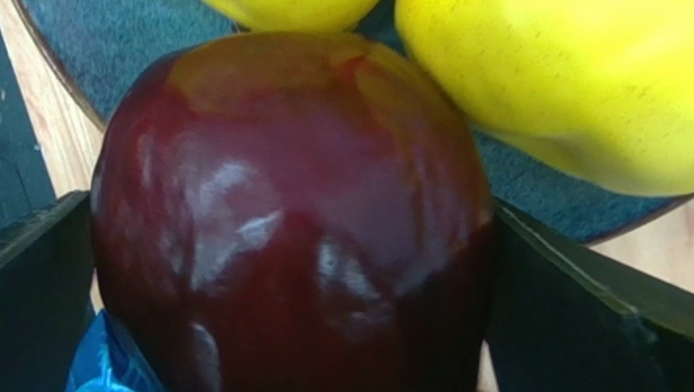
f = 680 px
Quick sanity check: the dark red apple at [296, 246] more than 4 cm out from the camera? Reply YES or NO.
YES
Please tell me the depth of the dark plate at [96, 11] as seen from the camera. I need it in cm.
14.8
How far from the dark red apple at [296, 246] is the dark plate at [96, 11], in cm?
8.4
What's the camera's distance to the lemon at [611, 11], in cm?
10.6
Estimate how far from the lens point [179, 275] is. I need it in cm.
10.5
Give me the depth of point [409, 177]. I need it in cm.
11.2
